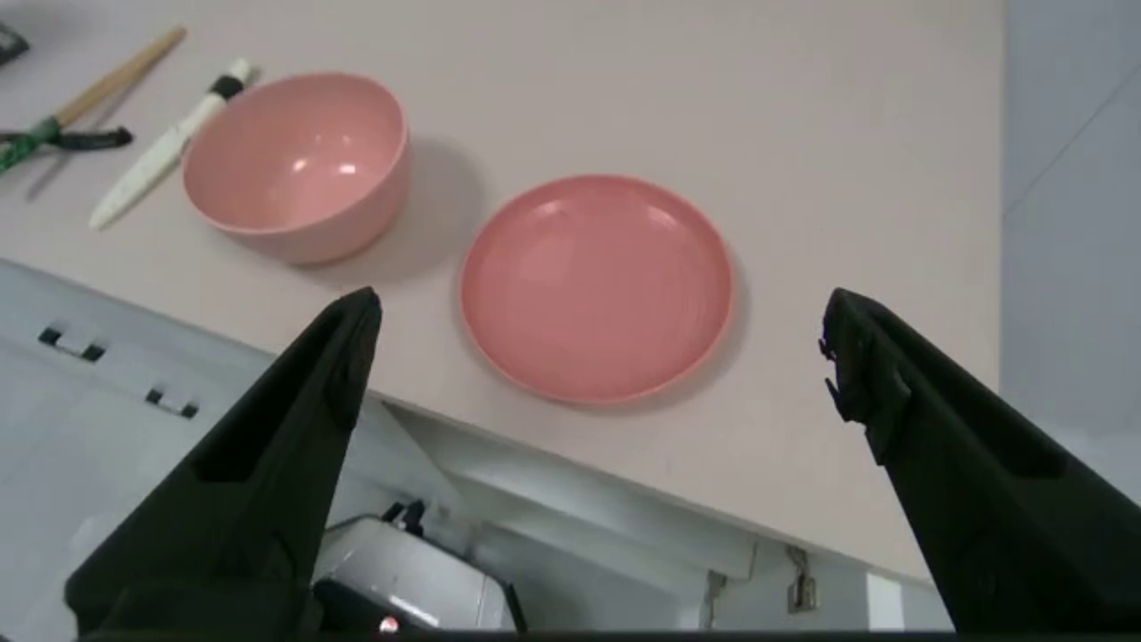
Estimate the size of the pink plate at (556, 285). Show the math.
Physical size ≈ 16.4 cm
Endpoints: (462, 276), (732, 303)
Size in the image = sqrt((732 - 462)^2 + (303 - 276)^2) = 271 px
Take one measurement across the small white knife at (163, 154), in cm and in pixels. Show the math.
Physical size ≈ 18.5 cm
Endpoints: (91, 227), (250, 68)
Size in the image = sqrt((250 - 91)^2 + (227 - 68)^2) = 225 px
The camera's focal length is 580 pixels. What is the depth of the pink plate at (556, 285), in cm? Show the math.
Depth = focal length * physical size / size in the image = 580 * 16.4 / 271 = 35.1 cm
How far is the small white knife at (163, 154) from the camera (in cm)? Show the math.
Depth = focal length * physical size / size in the image = 580 * 18.5 / 225 = 47.7 cm
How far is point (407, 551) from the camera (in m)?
1.026
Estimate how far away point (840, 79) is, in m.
0.460
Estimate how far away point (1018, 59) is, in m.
0.587
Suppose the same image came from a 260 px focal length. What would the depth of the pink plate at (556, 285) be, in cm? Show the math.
Depth = focal length * physical size / size in the image = 260 * 16.4 / 271 = 15.7 cm
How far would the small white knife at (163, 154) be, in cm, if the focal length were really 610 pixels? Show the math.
Depth = focal length * physical size / size in the image = 610 * 18.5 / 225 = 50.2 cm
